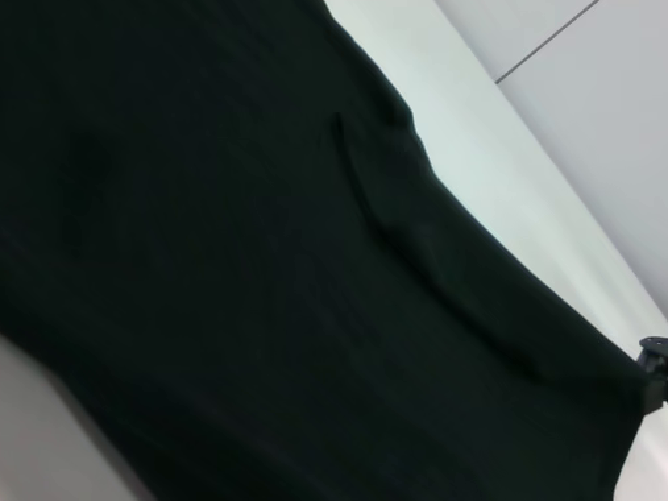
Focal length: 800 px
Estimate the distance from the camera to the surface at 262,100.
[a] 8.0 inches
[b] 16.8 inches
Answer:
[b]
Depth estimate for the surface at 293,96, please.
[a] 17.9 inches
[b] 36.2 inches
[c] 73.3 inches
[d] 148.3 inches
Answer:
[a]
Does the surface at 361,255 appear deeper in the image than the surface at 627,102?
[a] Yes
[b] No
Answer:
[b]
Guess how far the surface at 306,187 is from the lens.
[a] 15.9 inches
[b] 5.0 inches
[c] 8.9 inches
[d] 28.6 inches
Answer:
[a]
